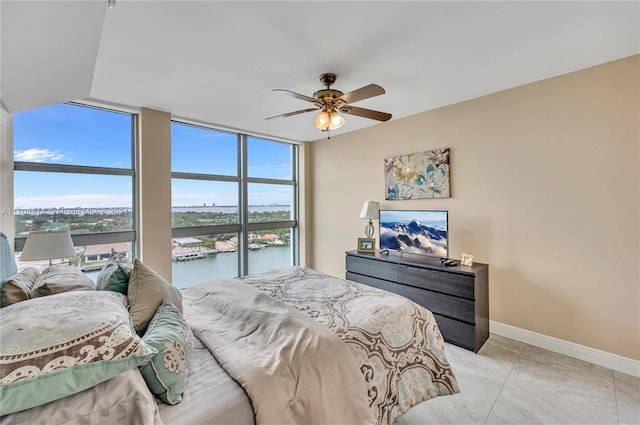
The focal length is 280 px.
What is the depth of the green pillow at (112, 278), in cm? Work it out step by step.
Edges: (121, 260), (114, 292)
Real span ≈ 17.3 cm
Span in the image = √((121 − 114)² + (292 − 260)²) = 33 px
Distance from the camera = focal length × real span / span in the image = 280 × 17.3 / 33 = 146.8 cm
